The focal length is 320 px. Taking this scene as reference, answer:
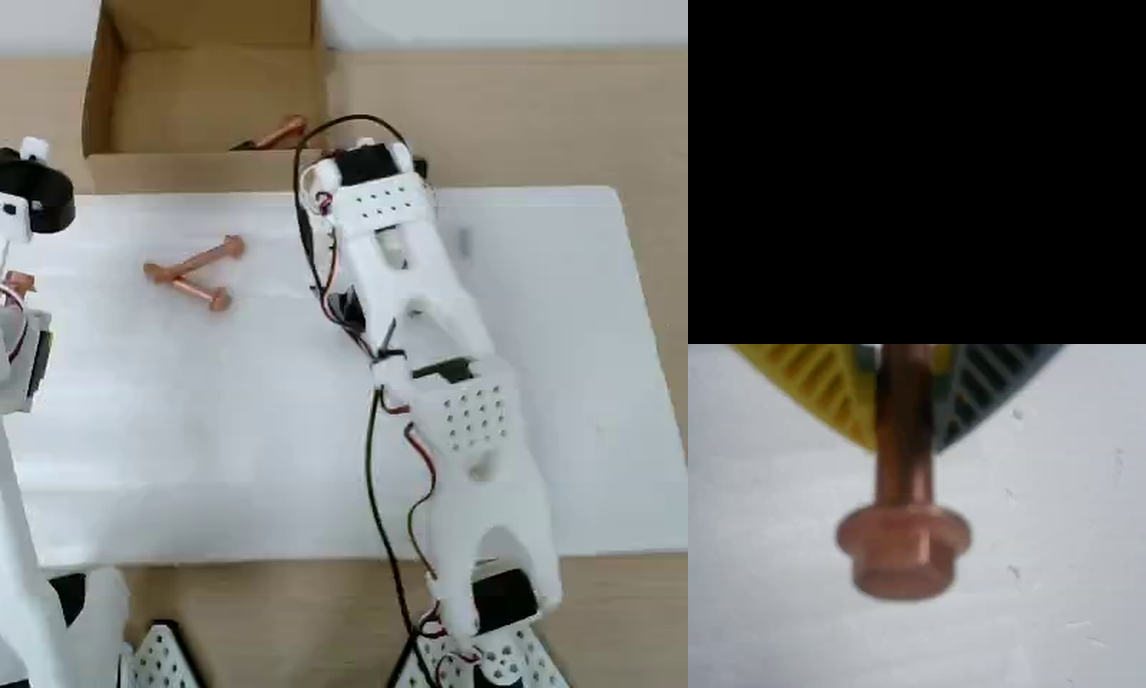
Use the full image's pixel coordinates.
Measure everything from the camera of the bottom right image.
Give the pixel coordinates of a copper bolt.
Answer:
[902, 537]

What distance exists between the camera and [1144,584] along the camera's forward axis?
0.732 ft
